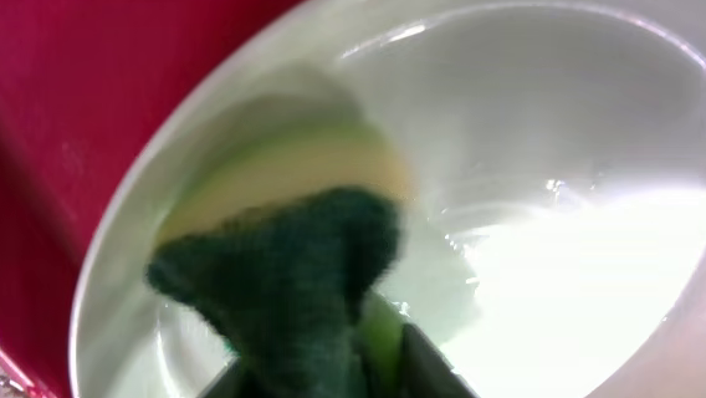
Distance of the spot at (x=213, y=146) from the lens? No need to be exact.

Approximately 7 centimetres.

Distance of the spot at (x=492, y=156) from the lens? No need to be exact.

Approximately 9 centimetres.

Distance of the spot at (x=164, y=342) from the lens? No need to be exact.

Approximately 9 centimetres.

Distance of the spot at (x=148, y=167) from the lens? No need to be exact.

Approximately 7 centimetres.

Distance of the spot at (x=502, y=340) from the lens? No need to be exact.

Approximately 12 centimetres.

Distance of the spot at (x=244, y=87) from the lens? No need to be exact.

Approximately 7 centimetres.

